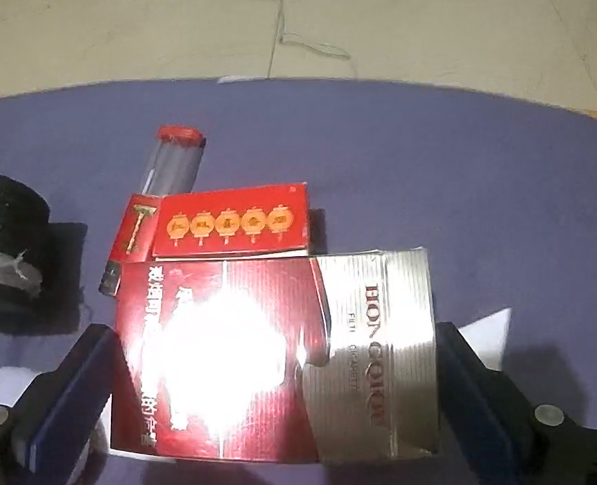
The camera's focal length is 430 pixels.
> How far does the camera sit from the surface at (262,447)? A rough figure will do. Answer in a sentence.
The surface at (262,447) is at a depth of 10 centimetres.
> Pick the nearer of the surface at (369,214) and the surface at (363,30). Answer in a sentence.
In the depth comparison of the surface at (369,214) and the surface at (363,30), the closer one is the surface at (369,214).
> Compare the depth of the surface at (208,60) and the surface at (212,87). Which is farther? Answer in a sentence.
Of the two, the surface at (208,60) and the surface at (212,87), the farther is the surface at (208,60).
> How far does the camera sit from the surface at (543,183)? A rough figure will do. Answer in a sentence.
From the viewpoint of this photo, the surface at (543,183) is 23 centimetres away.
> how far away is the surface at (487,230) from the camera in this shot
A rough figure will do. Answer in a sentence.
The surface at (487,230) is at a depth of 22 centimetres.
